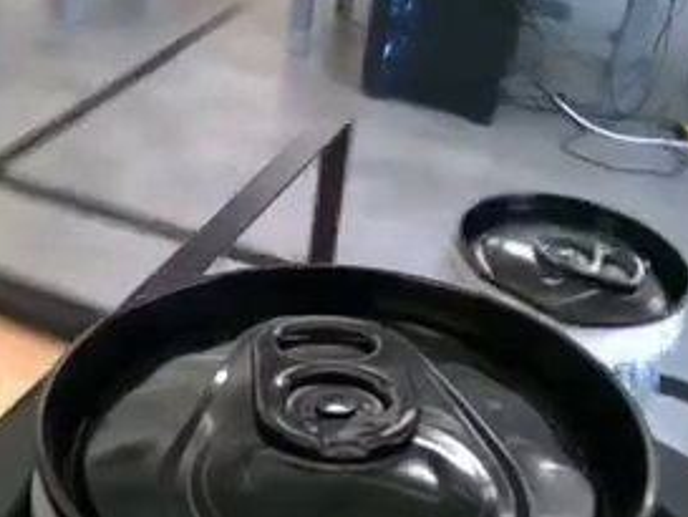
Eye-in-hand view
point (54, 18) or point (298, 379) nearer camera	point (298, 379)
straight-line distance point (54, 18) to point (626, 134) (m)	2.13
straight-line distance point (366, 142) to point (298, 379) (m)	2.48
point (626, 134) camera depth (m)	2.79
point (94, 505) observed depth (m)	0.07
